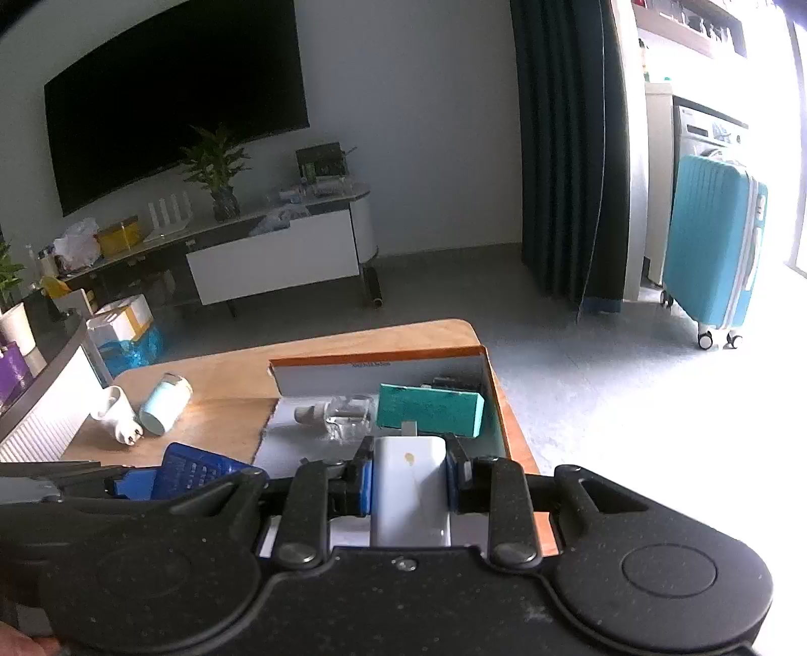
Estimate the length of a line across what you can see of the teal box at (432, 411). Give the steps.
Physical size ≈ 6.8 cm
Edge pixels: (378, 406), (481, 416)
Size in the image = √((481 − 378)² + (416 − 406)²) = 103 px
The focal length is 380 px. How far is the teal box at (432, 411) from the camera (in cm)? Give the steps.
Distance from the camera = focal length × physical size ÷ size in the image = 380 × 6.8 ÷ 103 = 25.1 cm
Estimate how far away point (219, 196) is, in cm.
120.6
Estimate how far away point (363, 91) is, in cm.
122.3
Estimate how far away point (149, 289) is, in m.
1.317
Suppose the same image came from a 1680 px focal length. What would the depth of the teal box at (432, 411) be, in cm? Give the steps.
Distance from the camera = focal length × physical size ÷ size in the image = 1680 × 6.8 ÷ 103 = 110.9 cm
